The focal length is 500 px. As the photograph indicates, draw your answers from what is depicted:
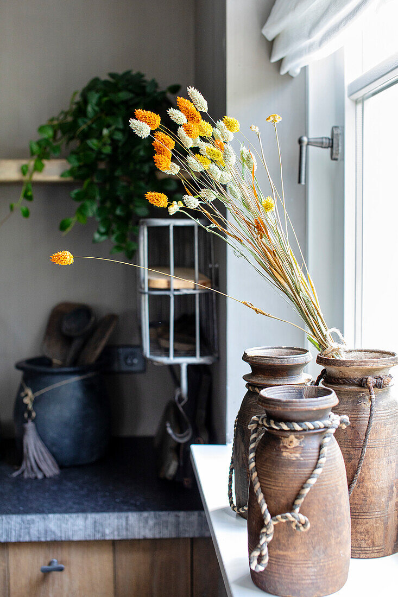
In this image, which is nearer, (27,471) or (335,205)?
(335,205)

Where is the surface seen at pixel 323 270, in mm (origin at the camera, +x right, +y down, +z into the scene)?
(242, -54, 974)

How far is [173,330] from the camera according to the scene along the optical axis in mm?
1231

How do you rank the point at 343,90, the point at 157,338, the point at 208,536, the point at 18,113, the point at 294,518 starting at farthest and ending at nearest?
the point at 18,113 → the point at 157,338 → the point at 208,536 → the point at 343,90 → the point at 294,518

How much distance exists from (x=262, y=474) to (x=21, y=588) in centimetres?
92

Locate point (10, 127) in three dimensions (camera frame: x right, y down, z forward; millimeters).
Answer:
(-578, -524, 1539)

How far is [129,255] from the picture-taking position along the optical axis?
1.29 metres

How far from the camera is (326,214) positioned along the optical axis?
97cm

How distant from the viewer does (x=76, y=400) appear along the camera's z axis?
1.32 metres

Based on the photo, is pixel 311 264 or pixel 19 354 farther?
pixel 19 354

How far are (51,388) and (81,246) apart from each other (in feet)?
1.56

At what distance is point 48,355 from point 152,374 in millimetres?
330

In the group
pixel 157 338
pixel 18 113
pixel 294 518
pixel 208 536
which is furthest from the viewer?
pixel 18 113

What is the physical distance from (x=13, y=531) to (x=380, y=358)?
2.96ft

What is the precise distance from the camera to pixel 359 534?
21.0 inches

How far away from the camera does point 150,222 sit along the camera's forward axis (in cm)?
112

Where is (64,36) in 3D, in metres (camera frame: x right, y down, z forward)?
(-0.41, -0.80, 1.53)

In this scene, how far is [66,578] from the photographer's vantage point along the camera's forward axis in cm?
111

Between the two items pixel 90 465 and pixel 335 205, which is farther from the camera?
pixel 90 465

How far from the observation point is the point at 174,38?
1.55 metres

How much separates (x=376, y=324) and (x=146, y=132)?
1.68ft

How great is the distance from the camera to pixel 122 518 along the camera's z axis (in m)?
1.08

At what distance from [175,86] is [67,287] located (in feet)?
2.25
